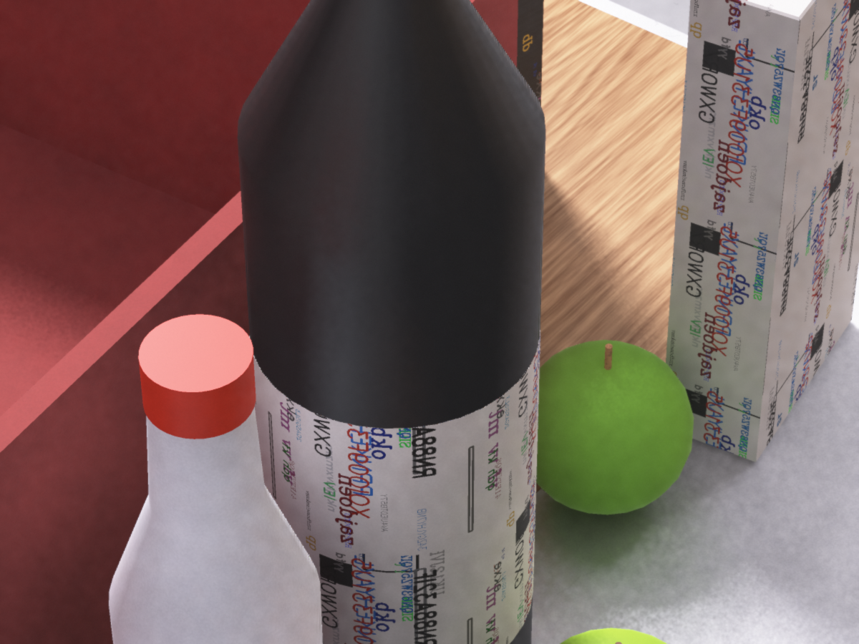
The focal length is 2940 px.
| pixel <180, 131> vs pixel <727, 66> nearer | Pixel <727, 66> |
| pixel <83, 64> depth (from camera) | 1155 mm |
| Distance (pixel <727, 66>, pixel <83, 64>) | 306 mm |
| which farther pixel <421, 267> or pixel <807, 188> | Pixel <807, 188> |
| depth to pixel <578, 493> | 1018 mm |
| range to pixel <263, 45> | 1090 mm |
